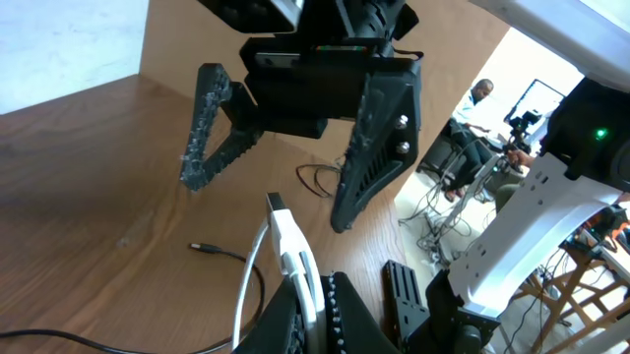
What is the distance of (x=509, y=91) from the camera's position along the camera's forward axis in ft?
9.97

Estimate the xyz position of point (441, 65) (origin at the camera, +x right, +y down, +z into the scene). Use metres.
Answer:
(0.309, -0.280, 0.794)

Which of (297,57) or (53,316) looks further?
(53,316)

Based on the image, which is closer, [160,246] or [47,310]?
[47,310]

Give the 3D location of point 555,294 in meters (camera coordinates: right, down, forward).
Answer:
(1.667, 0.821, 2.216)

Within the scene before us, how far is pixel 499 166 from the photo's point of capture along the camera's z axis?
2.24 m

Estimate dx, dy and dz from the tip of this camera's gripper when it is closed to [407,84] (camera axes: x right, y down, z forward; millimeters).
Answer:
(43, -78, 56)

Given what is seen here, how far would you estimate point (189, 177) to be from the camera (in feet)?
0.63

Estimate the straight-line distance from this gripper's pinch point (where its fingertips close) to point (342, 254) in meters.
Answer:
0.55

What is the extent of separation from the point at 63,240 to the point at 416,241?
99.75 inches

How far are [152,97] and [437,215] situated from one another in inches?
113.50

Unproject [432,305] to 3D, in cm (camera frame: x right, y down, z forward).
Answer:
(15.3, 17.1, 42.4)

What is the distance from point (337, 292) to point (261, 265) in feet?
1.52

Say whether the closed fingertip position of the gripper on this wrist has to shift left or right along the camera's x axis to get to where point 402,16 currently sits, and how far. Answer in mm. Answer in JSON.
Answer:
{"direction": "right", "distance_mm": 65}

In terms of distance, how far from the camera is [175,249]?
471 millimetres

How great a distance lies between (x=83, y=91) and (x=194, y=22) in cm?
30.8

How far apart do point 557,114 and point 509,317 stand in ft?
7.94

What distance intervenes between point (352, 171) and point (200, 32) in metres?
0.82

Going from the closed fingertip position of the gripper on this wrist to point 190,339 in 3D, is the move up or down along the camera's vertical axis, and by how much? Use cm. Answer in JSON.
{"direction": "down", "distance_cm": 15.9}

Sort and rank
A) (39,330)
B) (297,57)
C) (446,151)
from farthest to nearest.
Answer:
(446,151) → (39,330) → (297,57)

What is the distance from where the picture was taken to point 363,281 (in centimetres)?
59.4

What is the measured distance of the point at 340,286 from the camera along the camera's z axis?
8.2cm

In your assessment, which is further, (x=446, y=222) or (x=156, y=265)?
(x=446, y=222)

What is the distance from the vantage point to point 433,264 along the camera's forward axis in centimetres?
244.8

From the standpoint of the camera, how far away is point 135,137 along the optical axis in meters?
0.65

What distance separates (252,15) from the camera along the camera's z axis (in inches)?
6.27

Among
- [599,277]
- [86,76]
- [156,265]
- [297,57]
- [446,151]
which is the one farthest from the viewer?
[446,151]
